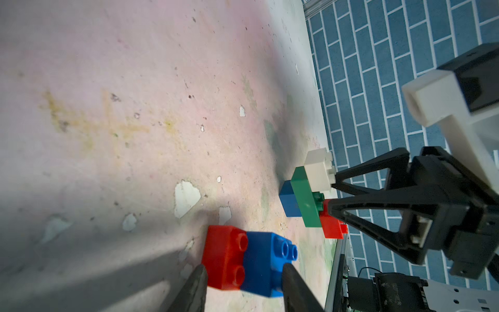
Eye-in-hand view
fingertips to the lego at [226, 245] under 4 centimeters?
yep
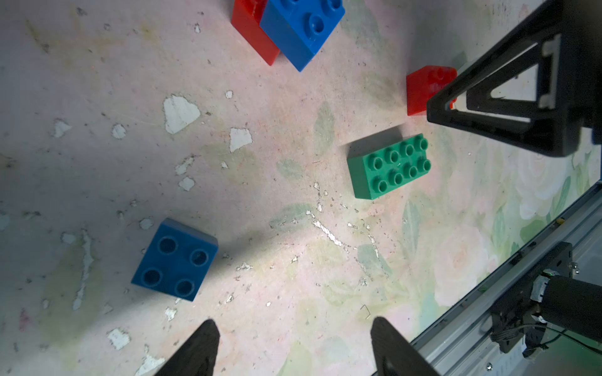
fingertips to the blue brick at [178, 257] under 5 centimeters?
nope
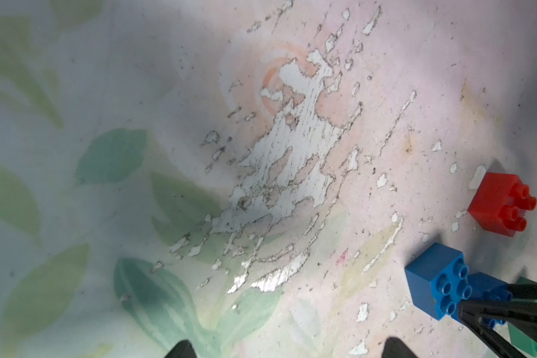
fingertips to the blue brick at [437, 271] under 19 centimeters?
yep
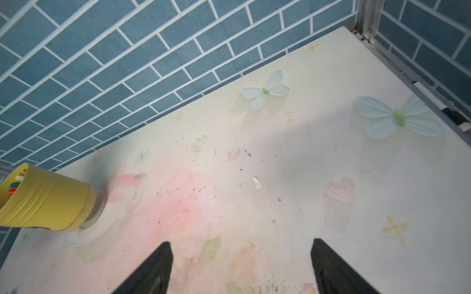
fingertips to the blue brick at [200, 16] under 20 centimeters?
nope
